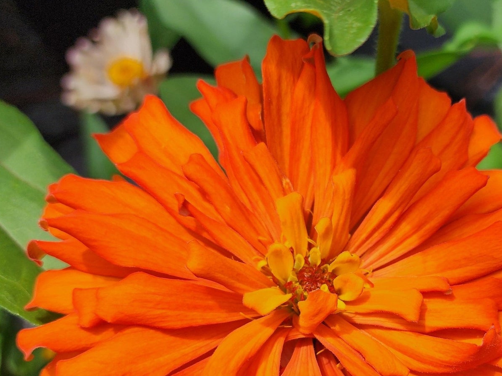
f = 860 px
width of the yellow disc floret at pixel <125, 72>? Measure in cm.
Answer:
1.1 cm
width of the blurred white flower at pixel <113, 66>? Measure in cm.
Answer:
3.0 cm
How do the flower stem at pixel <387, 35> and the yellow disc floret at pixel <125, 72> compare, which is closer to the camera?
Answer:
the flower stem
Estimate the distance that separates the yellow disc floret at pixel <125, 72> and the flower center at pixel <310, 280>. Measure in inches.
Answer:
4.8 in
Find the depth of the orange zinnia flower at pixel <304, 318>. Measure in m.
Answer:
0.138 m
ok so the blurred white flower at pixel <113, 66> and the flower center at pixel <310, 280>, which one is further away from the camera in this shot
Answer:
the blurred white flower
